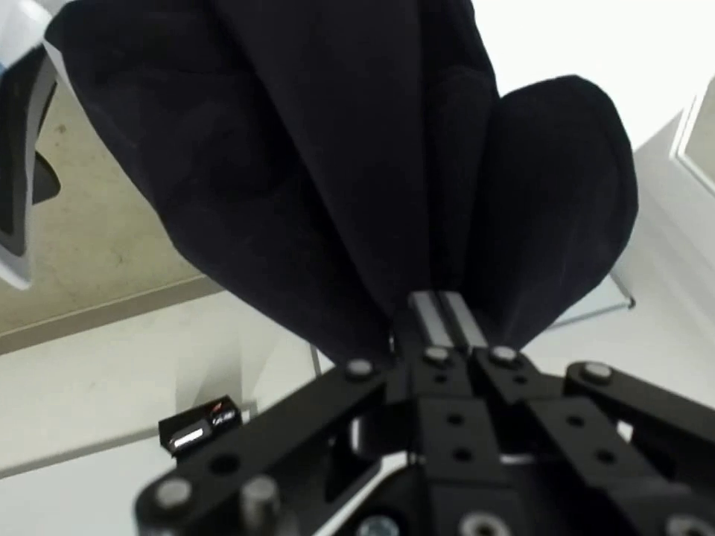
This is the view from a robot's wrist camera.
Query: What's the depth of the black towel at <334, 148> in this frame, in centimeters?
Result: 17.0 centimeters.
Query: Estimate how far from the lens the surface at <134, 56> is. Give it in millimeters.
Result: 173 millimeters.
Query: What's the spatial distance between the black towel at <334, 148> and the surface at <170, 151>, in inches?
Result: 2.1 inches.
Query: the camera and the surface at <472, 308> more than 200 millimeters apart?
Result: No.
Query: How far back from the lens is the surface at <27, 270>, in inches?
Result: 18.3 inches.
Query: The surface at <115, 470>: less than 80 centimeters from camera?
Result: No.
